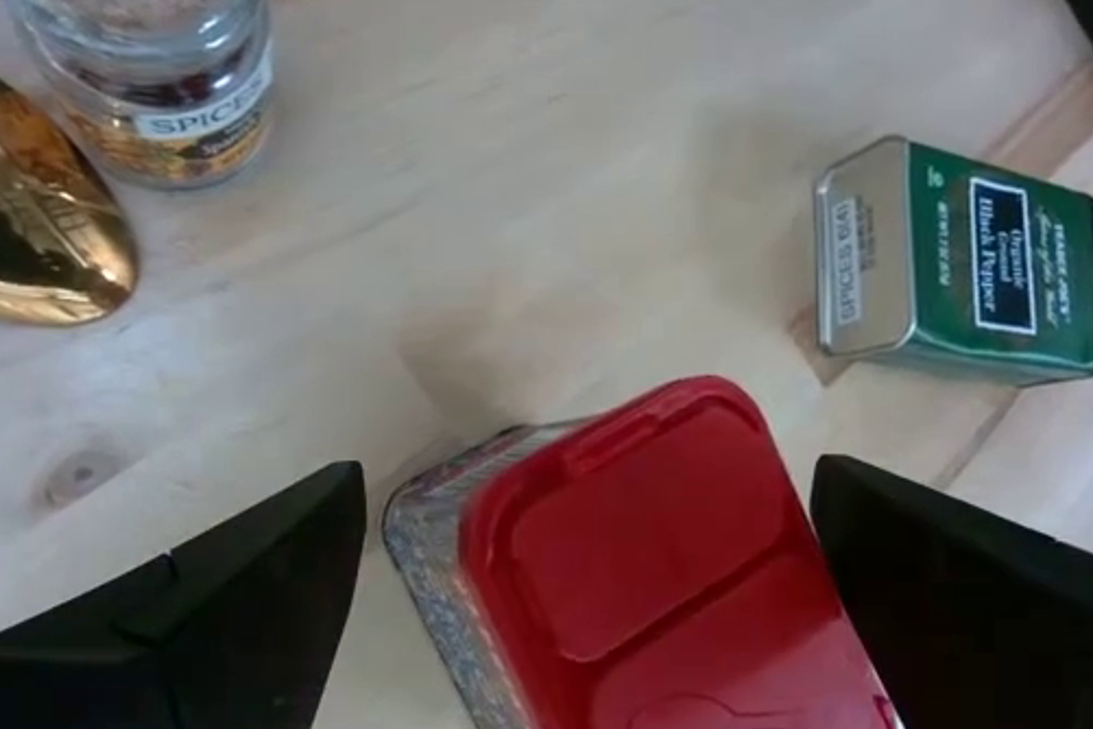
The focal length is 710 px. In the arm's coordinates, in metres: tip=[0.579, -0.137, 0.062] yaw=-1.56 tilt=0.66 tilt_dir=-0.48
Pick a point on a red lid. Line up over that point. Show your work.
Red lid: pixel (673, 579)
Where the gripper would land: (606, 499)
Gap right in the picture ≈ 0.001 m
Gap up in the picture ≈ -0.011 m
Picture right, in the arm's axes = (cos(yaw), sin(yaw)) = (cos(-1.56), sin(-1.56)) = (0.011, -1.000)
Picture up, in the arm's axes = (-sin(yaw), cos(yaw)) = (1.000, 0.011)
Move = gap right × picture right + gap up × picture up = 0.001 × (0.011, -1.000) + (-0.011) × (1.000, 0.011) = (-0.011, -0.001) m
New position = tip + move = (0.579, -0.137) + (-0.011, -0.001) = (0.568, -0.138) m
Distance to move = √((-0.011)² + (-0.001)²) = 0.011 m
Lined up to begin with (within 0.02 m)? 0.011 < 0.02, so yes
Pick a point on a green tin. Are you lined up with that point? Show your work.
Green tin: pixel (967, 265)
Where the gripper would land: (606, 499)
Gap right in the picture ≈ 0.124 m
Gap up in the picture ≈ 0.066 m
Picture right, in the arm's axes = (cos(yaw), sin(yaw)) = (cos(-1.56), sin(-1.56)) = (0.011, -1.000)
Picture up, in the arm's axes = (-sin(yaw), cos(yaw)) = (1.000, 0.011)
Move = gap right × picture right + gap up × picture up = 0.124 × (0.011, -1.000) + 0.066 × (1.000, 0.011) = (0.067, -0.123) m
New position = tip + move = (0.579, -0.137) + (0.067, -0.123) = (0.646, -0.260) m
Distance to move = √(0.067² + (-0.123)²) = 0.140 m
Lined up (within 0.02 m)? 0.140 ≥ 0.02, so no
